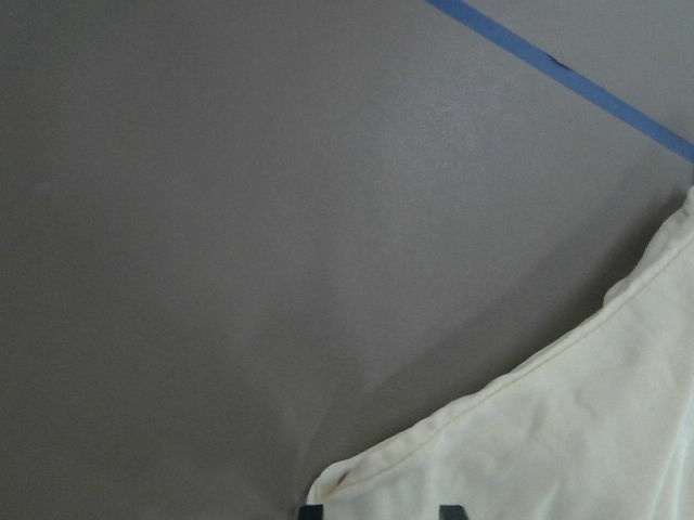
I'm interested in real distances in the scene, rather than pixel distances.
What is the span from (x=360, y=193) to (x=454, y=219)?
0.135ft

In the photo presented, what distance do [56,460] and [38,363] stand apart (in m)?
0.029

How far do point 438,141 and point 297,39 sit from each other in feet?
0.222

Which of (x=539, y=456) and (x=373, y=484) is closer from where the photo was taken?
(x=373, y=484)

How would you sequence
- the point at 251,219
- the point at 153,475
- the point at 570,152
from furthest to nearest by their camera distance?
the point at 570,152, the point at 251,219, the point at 153,475

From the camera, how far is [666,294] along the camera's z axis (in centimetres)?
22.2

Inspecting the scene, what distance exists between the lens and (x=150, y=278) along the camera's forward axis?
0.527ft

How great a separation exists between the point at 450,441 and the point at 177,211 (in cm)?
12.4

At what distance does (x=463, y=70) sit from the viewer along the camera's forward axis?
214mm

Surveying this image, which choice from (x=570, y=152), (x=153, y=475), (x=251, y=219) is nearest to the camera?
(x=153, y=475)

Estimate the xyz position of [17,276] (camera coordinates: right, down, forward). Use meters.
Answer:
(-0.097, 0.004, 0.148)

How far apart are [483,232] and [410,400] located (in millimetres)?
74

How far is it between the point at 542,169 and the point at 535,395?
0.318 ft

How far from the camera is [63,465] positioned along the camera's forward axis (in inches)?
5.73

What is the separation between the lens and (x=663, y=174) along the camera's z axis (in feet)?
0.807

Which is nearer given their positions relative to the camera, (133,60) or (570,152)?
(133,60)

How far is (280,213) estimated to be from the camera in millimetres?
178

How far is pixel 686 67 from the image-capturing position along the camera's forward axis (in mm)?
258

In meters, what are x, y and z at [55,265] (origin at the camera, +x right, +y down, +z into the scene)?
(-0.088, 0.001, 0.152)

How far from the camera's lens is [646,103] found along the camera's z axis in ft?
0.812

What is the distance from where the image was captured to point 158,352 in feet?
0.520

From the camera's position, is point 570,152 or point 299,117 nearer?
point 299,117

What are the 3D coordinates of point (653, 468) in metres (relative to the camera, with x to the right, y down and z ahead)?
(0.125, 0.084, 0.206)
